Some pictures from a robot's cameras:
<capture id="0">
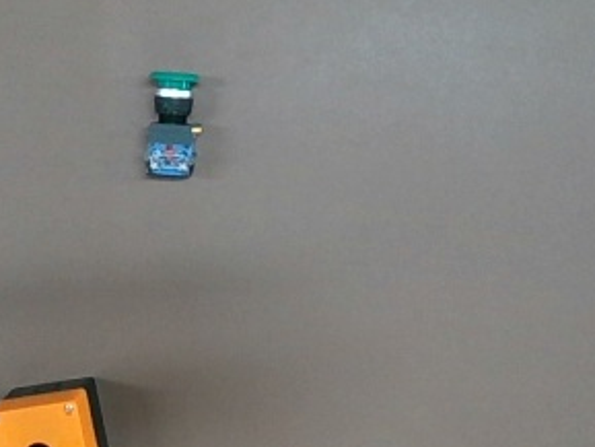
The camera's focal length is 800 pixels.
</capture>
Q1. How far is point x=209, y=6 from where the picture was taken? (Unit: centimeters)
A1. 61.1

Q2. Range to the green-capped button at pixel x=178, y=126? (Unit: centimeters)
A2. 59.6

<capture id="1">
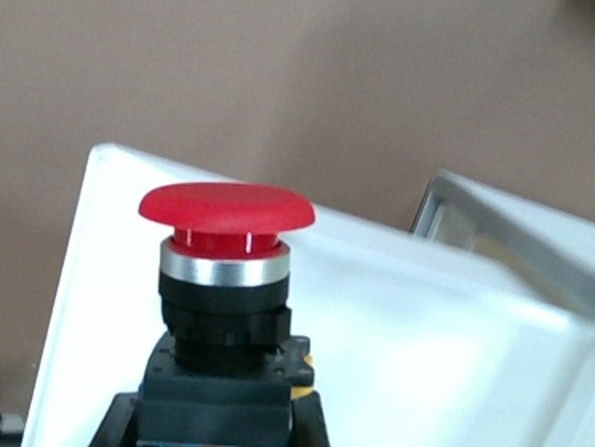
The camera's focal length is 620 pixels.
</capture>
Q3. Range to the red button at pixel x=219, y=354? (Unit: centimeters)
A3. 13.8

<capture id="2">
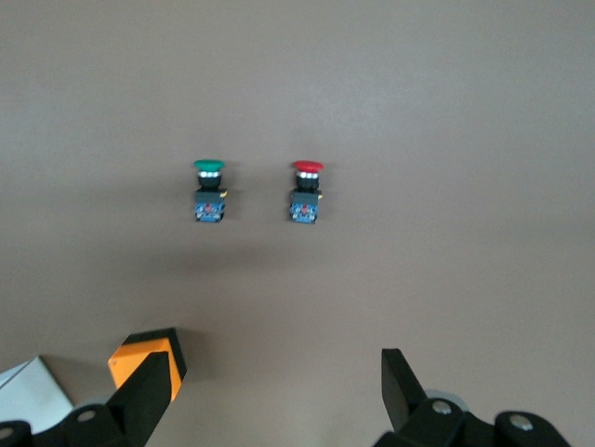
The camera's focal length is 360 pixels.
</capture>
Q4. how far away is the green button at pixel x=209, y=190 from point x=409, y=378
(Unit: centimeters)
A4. 39.1

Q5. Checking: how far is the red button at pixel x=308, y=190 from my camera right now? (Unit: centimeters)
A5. 47.1

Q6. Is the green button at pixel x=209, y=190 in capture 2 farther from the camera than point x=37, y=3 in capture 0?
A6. nope

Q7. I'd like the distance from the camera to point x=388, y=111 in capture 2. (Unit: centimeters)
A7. 46.6

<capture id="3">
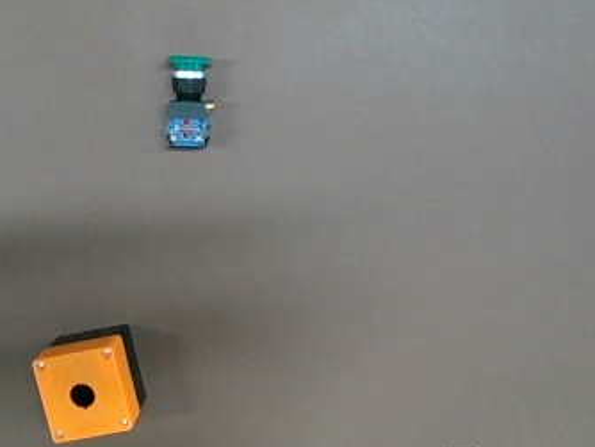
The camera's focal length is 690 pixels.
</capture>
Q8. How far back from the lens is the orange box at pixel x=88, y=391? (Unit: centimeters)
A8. 60.5

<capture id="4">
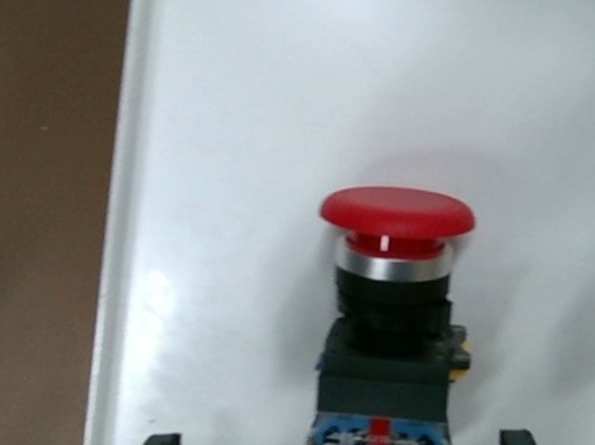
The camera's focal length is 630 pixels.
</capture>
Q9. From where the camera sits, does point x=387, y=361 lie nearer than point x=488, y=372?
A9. yep

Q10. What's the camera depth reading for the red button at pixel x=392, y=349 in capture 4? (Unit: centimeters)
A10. 17.1

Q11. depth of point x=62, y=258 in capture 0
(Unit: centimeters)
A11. 63.2

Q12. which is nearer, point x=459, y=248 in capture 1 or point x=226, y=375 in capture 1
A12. point x=226, y=375 in capture 1

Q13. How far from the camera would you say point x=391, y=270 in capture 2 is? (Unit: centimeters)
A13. 51.9

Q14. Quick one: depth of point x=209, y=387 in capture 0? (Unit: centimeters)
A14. 64.7

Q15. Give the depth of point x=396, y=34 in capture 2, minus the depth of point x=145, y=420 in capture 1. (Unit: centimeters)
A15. 30.9

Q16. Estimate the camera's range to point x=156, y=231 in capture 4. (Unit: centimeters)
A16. 21.6

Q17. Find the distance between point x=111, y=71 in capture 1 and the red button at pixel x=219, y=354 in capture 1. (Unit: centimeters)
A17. 27.9

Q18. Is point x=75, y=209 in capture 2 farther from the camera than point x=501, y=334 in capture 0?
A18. nope

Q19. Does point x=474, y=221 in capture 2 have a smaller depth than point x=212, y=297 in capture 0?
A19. yep

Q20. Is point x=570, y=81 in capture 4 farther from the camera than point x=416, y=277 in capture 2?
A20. nope

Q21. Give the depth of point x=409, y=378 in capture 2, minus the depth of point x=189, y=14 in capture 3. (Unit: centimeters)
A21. -47.8

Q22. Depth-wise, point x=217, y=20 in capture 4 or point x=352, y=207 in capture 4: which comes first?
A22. point x=352, y=207 in capture 4

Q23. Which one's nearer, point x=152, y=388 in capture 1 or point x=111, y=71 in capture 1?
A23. point x=152, y=388 in capture 1

